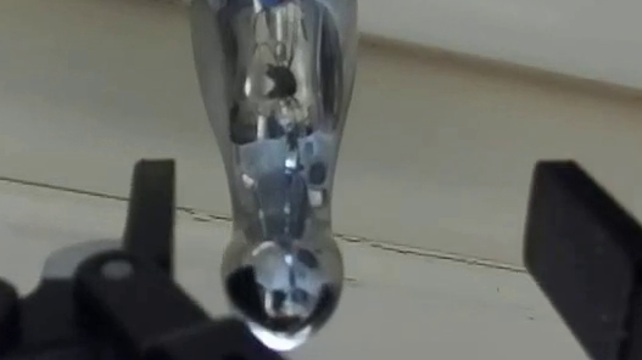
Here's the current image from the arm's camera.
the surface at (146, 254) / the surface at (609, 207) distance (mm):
73
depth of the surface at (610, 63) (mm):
397
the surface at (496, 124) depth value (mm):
396
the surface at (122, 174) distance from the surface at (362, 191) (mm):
96
